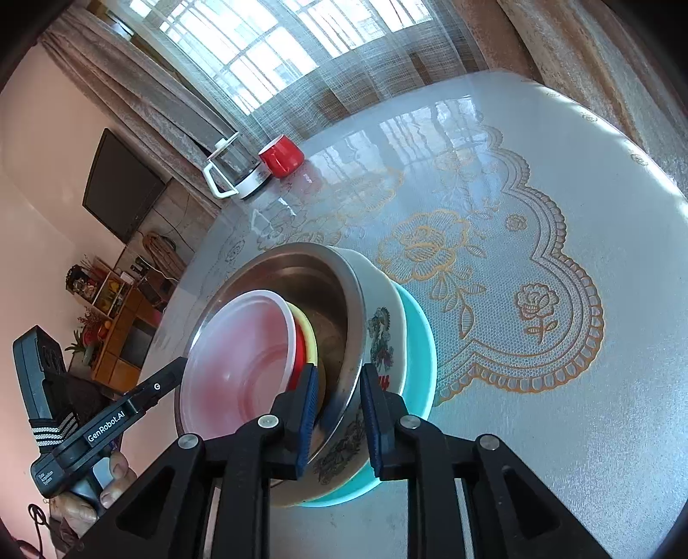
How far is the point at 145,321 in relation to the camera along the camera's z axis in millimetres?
2301

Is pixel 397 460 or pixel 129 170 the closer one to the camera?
pixel 397 460

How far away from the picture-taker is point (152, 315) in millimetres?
2344

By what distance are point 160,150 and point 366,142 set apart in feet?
3.699

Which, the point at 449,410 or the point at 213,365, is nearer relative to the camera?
the point at 449,410

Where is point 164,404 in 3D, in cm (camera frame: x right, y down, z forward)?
(-29.1, 17.4, 34.5)

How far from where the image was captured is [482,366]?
0.146 metres

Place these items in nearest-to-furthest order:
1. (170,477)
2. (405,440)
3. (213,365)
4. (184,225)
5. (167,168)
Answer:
1. (170,477)
2. (405,440)
3. (213,365)
4. (167,168)
5. (184,225)

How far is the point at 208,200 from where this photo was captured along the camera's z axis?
1.227m

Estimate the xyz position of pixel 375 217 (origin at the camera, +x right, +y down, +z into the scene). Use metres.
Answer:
(0.042, -0.096, 0.292)

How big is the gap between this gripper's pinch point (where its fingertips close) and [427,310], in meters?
0.095

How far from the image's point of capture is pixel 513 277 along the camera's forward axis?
163 mm

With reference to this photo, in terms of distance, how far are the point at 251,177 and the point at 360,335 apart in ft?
2.148

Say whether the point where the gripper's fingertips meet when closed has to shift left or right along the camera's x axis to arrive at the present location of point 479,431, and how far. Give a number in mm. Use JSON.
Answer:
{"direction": "right", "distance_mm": 81}

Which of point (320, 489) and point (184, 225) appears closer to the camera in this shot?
point (320, 489)

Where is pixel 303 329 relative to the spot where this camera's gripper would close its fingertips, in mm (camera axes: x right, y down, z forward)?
(-19, -21, 7)

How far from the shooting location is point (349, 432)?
126 millimetres

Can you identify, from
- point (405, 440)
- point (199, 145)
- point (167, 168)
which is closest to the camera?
point (405, 440)

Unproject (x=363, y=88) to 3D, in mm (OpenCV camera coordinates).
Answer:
(93, -780, 738)

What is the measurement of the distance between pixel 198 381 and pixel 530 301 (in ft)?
0.795

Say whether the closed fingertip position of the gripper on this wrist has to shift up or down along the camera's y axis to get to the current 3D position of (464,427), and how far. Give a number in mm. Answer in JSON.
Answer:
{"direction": "down", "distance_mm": 39}

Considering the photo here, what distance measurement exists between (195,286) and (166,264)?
168.0 cm

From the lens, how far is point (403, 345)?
0.430 ft

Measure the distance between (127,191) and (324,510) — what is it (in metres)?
1.991

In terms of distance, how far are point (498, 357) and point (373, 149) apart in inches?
15.94

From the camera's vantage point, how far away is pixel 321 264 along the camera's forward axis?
162 mm

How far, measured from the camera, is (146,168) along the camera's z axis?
1.112m
